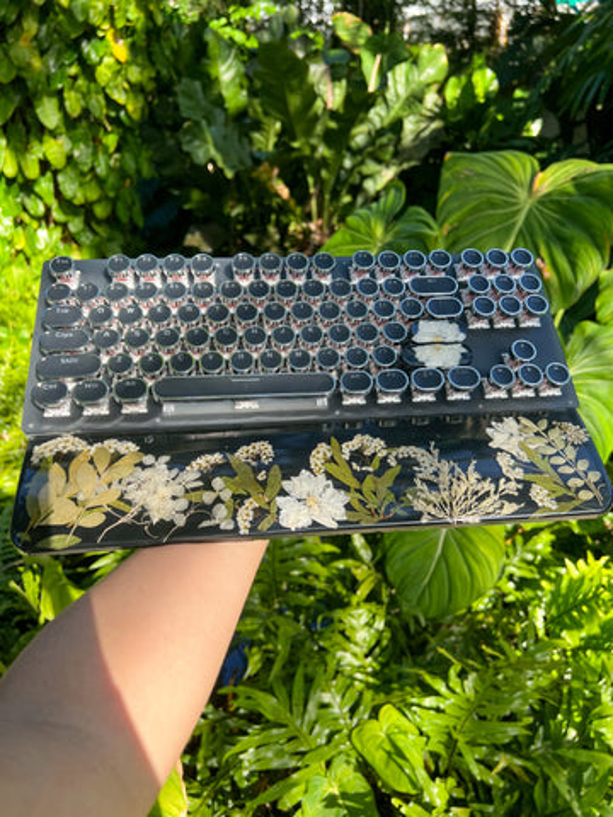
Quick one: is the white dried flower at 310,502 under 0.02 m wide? no
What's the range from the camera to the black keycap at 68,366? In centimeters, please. 53.0 cm
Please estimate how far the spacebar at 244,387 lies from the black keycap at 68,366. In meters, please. 0.114 m
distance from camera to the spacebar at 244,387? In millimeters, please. 530 mm
